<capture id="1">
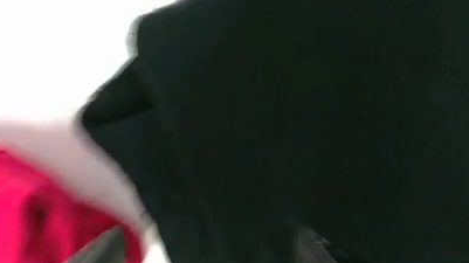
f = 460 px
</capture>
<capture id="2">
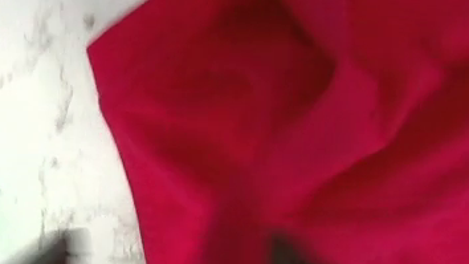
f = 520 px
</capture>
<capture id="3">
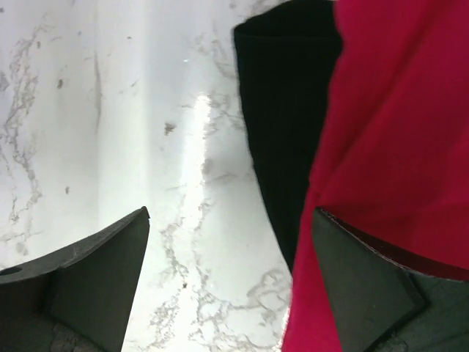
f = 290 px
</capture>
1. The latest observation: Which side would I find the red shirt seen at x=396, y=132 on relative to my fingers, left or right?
Right.
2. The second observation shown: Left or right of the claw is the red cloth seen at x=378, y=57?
Right.
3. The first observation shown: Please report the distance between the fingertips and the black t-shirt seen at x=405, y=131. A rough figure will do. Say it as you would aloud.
Seventy millimetres.
